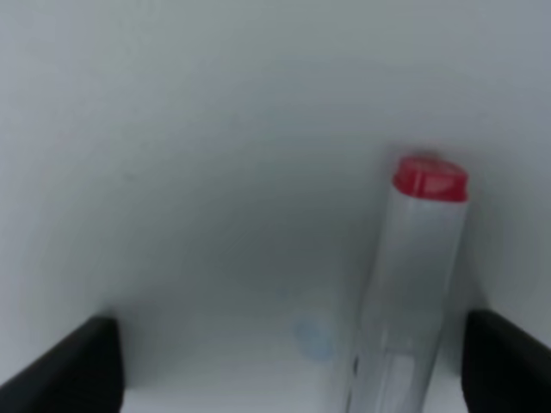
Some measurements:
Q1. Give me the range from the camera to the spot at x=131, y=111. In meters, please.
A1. 0.114 meters

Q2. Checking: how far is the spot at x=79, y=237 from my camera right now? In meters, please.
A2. 0.123 meters

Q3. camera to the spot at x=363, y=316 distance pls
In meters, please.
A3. 0.126 meters

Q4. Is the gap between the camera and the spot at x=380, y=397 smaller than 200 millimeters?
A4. yes

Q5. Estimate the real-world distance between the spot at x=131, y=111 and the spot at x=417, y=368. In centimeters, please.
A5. 8.8 centimeters

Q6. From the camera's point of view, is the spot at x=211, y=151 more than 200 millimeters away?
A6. no

